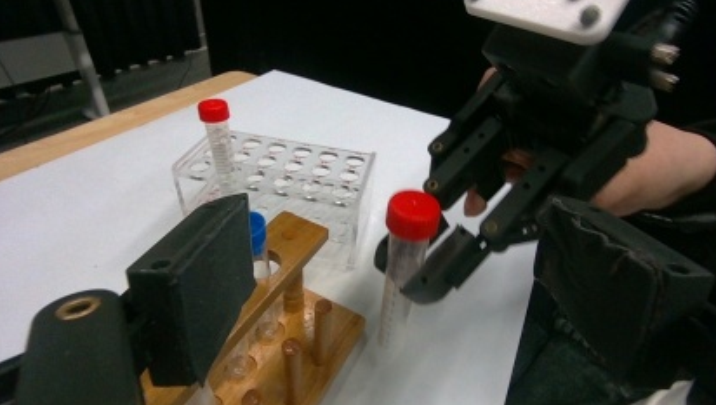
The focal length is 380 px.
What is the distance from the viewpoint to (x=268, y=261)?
0.20 meters

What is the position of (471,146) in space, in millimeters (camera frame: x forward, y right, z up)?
(191, 58, 28)

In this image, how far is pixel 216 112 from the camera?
267mm

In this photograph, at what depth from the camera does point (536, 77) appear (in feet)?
0.51

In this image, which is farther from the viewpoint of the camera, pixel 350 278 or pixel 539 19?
pixel 350 278

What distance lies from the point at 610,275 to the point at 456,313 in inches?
9.58

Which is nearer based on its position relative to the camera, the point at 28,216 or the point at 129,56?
the point at 28,216

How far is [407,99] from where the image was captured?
1080 millimetres

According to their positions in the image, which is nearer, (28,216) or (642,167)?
(642,167)

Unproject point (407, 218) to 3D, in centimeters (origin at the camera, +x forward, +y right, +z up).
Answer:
(14.5, 1.9, -0.6)

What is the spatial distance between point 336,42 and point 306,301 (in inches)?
40.47

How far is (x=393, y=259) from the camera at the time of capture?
0.16 m

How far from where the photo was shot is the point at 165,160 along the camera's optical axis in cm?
43.5

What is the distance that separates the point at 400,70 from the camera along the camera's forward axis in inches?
41.40

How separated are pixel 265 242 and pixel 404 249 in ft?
0.24

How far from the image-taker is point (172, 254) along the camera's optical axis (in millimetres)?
72

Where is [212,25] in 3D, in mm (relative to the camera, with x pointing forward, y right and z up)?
(1422, -548, 669)

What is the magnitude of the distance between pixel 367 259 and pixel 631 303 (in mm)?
277

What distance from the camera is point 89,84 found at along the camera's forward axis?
159.5 centimetres

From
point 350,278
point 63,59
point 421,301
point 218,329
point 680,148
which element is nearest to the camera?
point 218,329

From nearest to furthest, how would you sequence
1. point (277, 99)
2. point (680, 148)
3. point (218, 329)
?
point (218, 329), point (680, 148), point (277, 99)

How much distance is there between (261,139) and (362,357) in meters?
0.21

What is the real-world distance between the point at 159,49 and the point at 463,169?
2633mm
